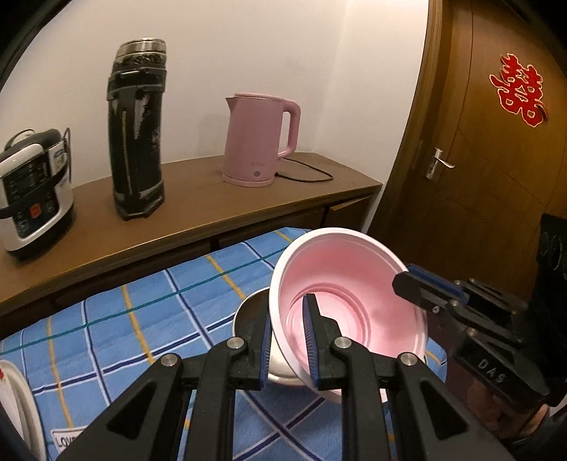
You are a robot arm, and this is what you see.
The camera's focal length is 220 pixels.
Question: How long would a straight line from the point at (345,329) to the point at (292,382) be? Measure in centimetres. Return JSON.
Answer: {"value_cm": 7.0}

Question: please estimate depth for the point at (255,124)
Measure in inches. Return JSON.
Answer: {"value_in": 17.4}

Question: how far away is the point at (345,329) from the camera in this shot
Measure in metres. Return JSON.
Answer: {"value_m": 0.162}

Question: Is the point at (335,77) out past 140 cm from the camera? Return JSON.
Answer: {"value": false}

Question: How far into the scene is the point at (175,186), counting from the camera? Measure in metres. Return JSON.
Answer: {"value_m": 0.466}

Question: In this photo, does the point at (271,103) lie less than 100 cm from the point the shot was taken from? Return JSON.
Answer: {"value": true}

